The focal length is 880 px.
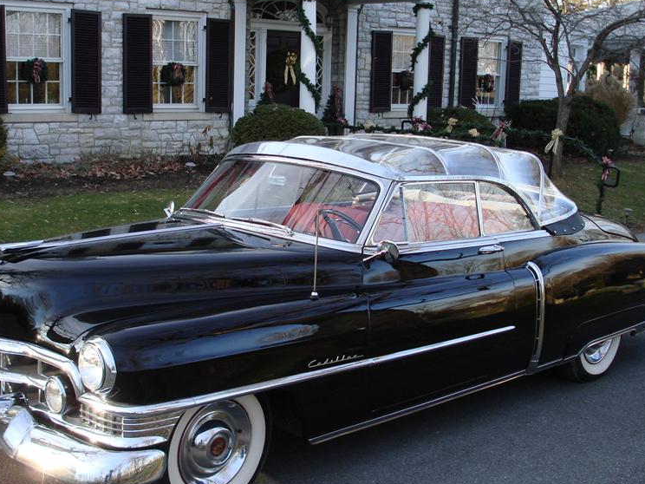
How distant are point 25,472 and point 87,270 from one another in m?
1.10

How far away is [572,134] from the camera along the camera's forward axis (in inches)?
755

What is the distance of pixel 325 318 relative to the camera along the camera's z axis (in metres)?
4.38

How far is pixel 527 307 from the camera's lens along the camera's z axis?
5.42m

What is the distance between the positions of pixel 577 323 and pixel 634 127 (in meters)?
19.1

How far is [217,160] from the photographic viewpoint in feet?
51.8

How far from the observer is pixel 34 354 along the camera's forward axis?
390 cm

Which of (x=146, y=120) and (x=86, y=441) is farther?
(x=146, y=120)

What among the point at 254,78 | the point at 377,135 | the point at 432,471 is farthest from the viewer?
the point at 254,78

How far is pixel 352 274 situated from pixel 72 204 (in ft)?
24.7

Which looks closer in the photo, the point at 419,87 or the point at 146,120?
the point at 146,120

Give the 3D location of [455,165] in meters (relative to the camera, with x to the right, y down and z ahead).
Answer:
(0.84, -0.48, 5.56)

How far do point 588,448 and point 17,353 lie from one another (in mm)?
3190

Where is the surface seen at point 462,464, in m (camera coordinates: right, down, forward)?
(0.75, 1.20, 4.77)

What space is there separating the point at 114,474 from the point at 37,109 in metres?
11.7

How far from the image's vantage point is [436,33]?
20161mm

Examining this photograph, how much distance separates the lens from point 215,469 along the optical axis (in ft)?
13.4

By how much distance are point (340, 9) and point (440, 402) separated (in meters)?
14.4

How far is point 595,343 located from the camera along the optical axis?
605cm

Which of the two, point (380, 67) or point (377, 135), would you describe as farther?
point (380, 67)

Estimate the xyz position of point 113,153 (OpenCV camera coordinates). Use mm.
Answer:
(-3583, -1521, 14905)

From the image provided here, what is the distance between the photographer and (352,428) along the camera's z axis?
4.55 meters

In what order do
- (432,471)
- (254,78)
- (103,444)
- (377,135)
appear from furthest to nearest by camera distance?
(254,78)
(377,135)
(432,471)
(103,444)
